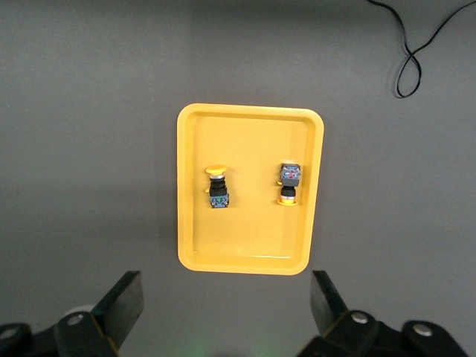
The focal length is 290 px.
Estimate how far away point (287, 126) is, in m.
0.54
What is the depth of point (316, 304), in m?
0.14
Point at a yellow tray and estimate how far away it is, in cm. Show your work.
Location: (258, 236)
Opposite edges: (243, 272), (251, 106)
Size in pixels = √((251 - 243)² + (272 - 106)²) = 166 px
True size ≈ 33.1 cm
Depth = focal length · true size / size in pixels = 290 · 33.1 / 166 = 57.8 cm
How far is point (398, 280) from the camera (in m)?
0.62
